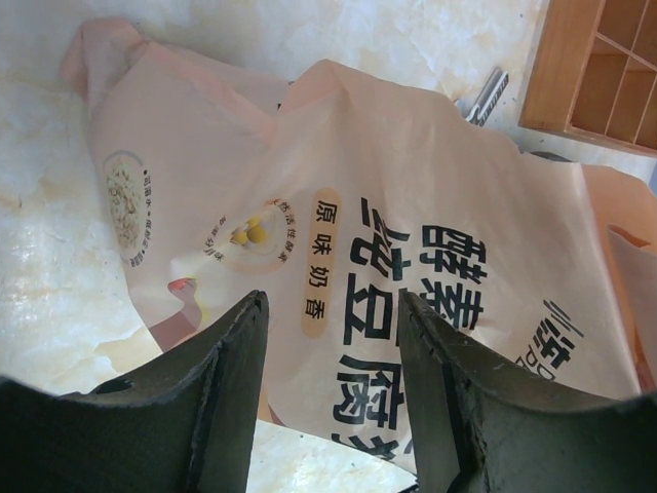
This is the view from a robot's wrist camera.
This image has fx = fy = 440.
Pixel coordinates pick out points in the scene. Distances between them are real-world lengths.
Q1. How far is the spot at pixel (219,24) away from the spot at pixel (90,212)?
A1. 12.8 centimetres.

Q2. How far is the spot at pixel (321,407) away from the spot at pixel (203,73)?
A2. 15.1 centimetres.

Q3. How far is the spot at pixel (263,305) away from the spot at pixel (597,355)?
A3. 11.1 centimetres.

